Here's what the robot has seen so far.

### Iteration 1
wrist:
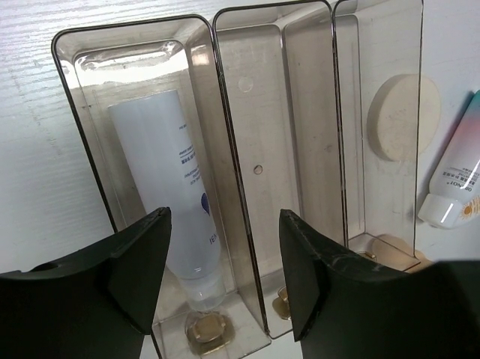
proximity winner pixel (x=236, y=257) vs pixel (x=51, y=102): Pixel (x=51, y=102)

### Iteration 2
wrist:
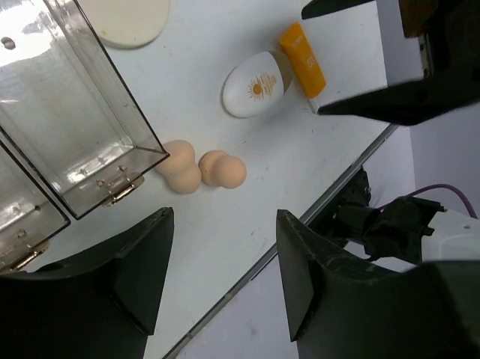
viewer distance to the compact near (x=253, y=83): 31.6 cm
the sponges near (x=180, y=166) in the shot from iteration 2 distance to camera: 26.6 cm

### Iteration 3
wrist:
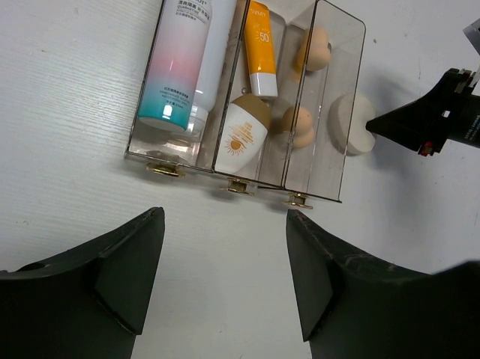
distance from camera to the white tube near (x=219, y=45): 29.6 cm
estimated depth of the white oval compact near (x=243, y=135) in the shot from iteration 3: 32.9 cm
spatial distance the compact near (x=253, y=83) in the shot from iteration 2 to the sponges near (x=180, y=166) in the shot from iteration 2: 12.6 cm
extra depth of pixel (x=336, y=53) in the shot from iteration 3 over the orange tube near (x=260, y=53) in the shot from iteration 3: 7.6 cm
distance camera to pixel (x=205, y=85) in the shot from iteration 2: 30.5 cm
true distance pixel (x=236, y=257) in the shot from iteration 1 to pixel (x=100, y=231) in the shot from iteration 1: 11.4 cm
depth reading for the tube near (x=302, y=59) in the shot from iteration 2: 36.6 cm
